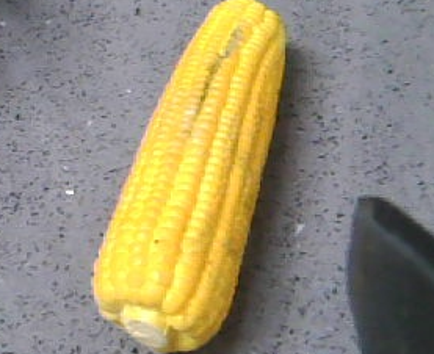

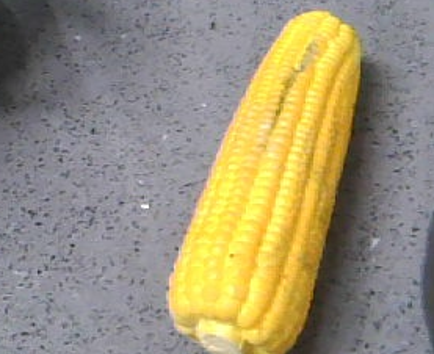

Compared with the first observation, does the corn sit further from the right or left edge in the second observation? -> Left.
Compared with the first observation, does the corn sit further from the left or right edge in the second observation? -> Left.
